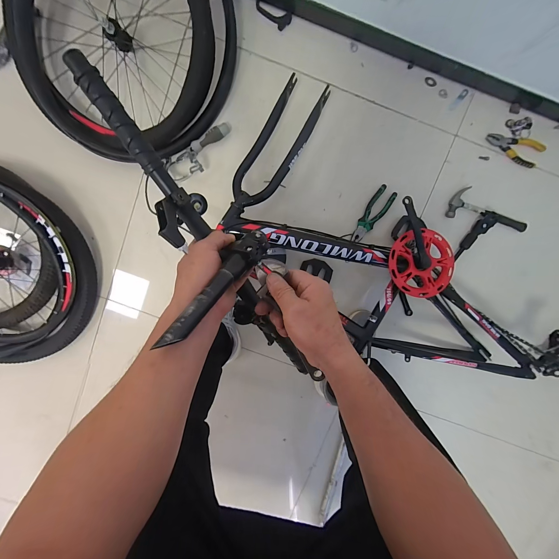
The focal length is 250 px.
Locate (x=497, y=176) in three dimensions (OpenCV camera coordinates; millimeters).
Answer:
(607, -289, 697)

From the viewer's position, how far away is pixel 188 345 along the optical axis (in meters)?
0.269

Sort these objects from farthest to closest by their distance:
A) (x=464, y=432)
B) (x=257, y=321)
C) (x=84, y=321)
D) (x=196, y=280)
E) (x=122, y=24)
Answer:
1. (x=464, y=432)
2. (x=84, y=321)
3. (x=122, y=24)
4. (x=257, y=321)
5. (x=196, y=280)

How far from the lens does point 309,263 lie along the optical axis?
742 mm

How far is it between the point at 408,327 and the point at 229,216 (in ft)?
2.059

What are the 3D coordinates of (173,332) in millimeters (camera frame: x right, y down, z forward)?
(-104, 52, 243)

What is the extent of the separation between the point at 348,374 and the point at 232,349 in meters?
0.485

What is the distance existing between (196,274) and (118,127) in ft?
0.620

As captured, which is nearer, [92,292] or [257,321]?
[257,321]

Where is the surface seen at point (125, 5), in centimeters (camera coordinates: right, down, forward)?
(-39.7, -70.7, 64.5)

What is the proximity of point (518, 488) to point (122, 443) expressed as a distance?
139.6 centimetres

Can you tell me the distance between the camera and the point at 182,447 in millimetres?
321

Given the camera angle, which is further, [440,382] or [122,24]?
[440,382]

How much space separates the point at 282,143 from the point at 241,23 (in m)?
0.305

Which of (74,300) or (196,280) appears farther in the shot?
(74,300)

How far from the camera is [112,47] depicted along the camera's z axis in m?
0.605

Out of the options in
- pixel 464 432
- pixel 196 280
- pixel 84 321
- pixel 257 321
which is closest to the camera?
pixel 196 280

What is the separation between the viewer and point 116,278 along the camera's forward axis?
0.756m

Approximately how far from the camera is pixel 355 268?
0.796 metres

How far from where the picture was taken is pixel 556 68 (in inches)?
23.07

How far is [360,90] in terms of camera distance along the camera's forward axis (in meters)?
0.673

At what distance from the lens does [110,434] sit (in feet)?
0.708

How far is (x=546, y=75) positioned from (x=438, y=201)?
34.8 centimetres
